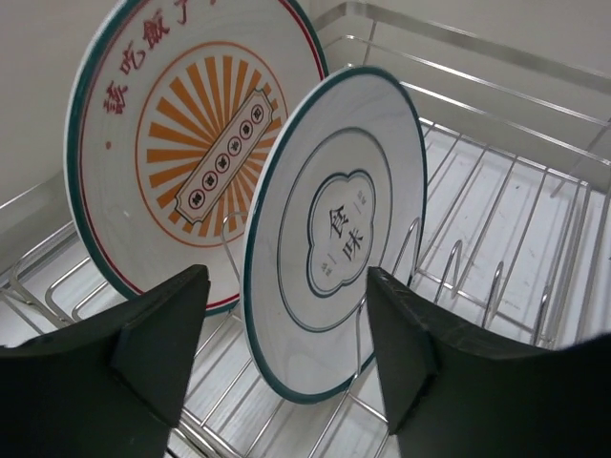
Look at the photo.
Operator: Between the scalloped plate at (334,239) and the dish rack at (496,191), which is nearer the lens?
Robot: The scalloped plate, it seems.
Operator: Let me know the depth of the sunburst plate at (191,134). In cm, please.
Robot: Roughly 20.6 centimetres from the viewpoint.
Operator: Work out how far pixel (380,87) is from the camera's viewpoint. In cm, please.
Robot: Roughly 19.1 centimetres from the viewpoint.
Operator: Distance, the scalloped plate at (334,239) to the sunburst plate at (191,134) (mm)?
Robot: Best guess: 97 millimetres.
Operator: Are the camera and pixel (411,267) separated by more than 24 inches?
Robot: No.
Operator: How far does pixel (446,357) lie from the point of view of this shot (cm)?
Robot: About 6.6 centimetres.
